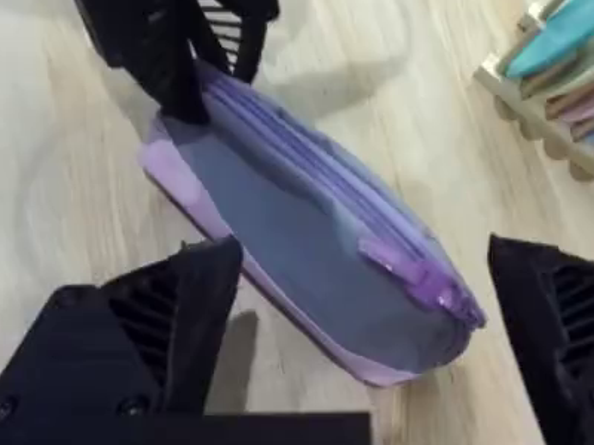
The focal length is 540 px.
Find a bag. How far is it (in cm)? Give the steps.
Location: (348, 264)
Endpoints: (210, 125), (447, 362)
Size in the image = √((447 − 210)² + (362 − 125)²) = 335 px
Real size ≈ 17.8 cm
Depth = focal length × real size / size in the image = 540 × 17.8 / 335 = 28.7 cm
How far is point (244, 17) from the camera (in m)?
0.27
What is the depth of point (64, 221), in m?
0.32
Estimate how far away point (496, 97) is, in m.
0.42
